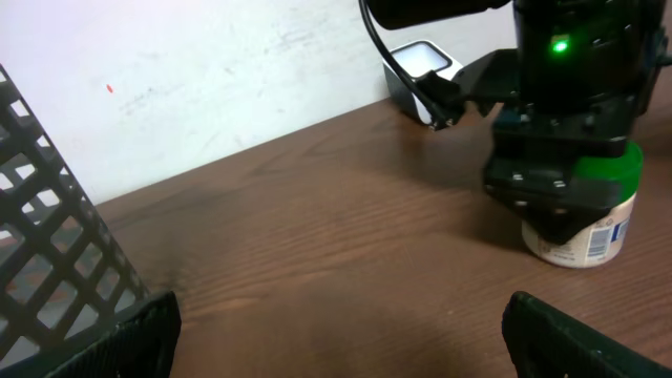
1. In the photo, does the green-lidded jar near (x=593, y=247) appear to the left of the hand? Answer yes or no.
no
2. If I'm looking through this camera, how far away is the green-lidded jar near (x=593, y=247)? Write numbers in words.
nine inches
